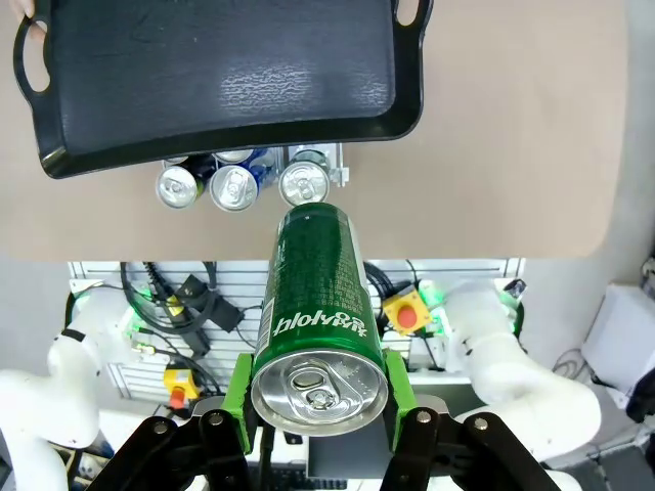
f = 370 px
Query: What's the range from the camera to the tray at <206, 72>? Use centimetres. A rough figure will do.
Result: 30
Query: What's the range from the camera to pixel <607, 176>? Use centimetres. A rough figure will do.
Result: 50
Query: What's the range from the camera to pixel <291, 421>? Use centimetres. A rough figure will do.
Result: 12
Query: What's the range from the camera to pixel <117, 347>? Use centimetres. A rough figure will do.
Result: 71
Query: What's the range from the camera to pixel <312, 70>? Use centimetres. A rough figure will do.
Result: 30
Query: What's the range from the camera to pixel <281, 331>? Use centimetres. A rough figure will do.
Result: 12
